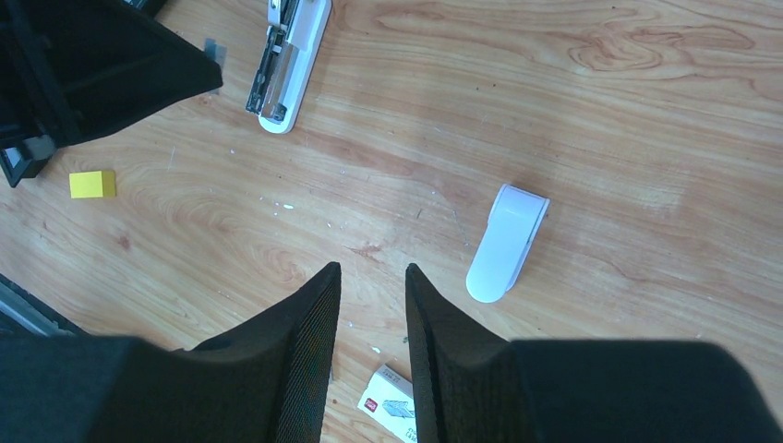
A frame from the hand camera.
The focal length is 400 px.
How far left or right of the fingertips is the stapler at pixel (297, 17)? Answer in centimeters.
5cm left, more or less.
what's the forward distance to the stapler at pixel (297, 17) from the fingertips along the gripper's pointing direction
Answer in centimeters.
19cm forward.
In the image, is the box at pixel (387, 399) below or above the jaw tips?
The box at pixel (387, 399) appears below the jaw tips in the image.
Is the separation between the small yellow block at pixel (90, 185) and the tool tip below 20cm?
No
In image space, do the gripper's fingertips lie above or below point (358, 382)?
In the picture, the gripper's fingertips are above point (358, 382).
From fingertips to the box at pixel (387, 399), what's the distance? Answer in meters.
Around 0.15m to the box at pixel (387, 399).
